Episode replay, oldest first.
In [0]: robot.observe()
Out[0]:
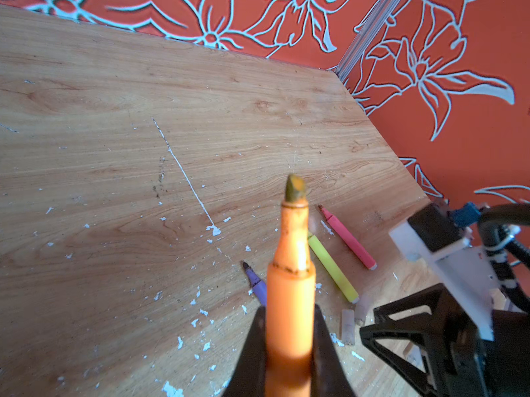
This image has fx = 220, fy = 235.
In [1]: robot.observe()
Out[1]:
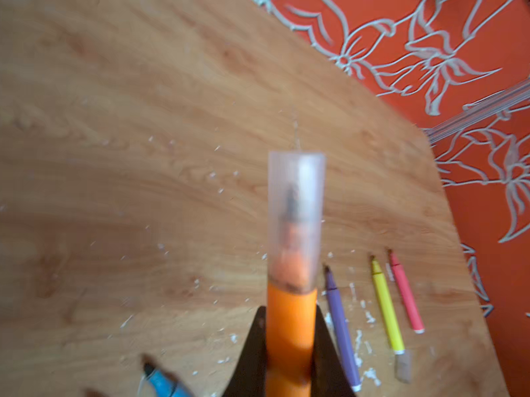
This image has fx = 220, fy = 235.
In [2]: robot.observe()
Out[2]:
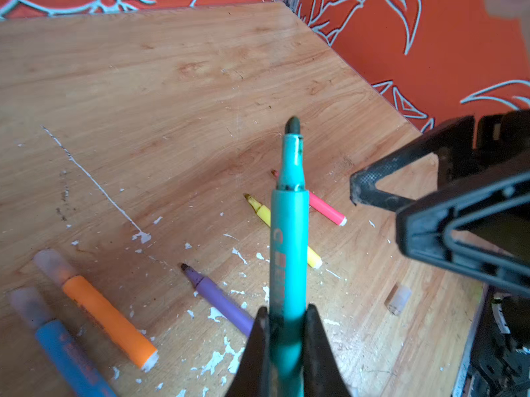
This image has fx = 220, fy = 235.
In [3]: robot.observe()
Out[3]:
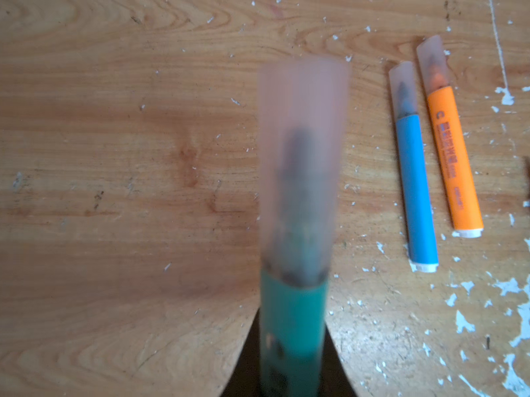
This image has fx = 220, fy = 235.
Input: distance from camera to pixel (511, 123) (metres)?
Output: 0.155 m.
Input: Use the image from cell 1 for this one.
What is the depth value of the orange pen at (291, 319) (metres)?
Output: 0.064 m.
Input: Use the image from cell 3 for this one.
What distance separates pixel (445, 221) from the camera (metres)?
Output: 0.151 m.
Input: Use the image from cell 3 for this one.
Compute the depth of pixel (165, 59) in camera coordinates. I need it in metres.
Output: 0.157 m.
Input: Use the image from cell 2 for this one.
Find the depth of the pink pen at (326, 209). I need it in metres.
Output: 0.302 m.
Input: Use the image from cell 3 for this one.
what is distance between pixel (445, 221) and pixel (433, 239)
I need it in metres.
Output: 0.027 m.
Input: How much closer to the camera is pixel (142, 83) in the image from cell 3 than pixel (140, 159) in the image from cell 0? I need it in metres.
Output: 0.127 m.
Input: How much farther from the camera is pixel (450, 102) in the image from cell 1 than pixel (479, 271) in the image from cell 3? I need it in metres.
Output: 0.459 m.
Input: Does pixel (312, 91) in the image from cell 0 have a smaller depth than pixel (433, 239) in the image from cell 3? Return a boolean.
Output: False
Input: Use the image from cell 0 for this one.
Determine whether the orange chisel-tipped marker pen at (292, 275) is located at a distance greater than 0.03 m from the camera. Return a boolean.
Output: True
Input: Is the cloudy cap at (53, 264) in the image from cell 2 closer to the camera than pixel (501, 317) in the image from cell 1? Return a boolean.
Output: True
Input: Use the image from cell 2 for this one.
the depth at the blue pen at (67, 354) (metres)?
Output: 0.189 m.
